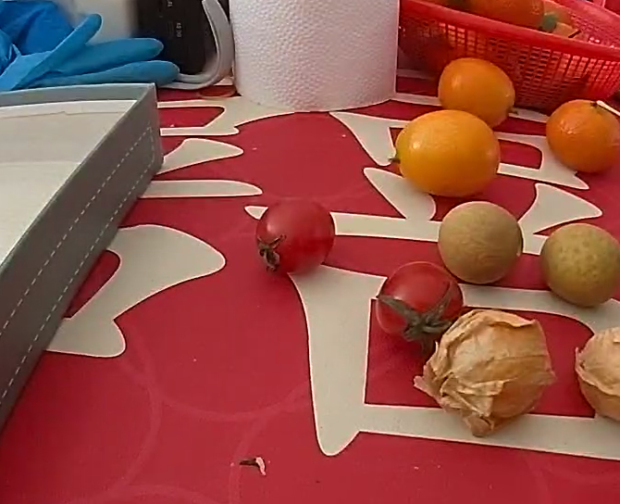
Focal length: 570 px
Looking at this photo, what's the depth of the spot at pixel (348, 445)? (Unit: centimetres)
12.8 cm.

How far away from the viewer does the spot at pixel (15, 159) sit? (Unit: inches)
9.1 in.

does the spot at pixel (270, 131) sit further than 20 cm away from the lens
Yep.

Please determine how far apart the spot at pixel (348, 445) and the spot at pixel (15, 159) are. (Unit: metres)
0.196 m.

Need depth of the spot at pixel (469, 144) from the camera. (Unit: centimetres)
19.4 cm.

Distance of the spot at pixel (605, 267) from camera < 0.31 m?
Yep.

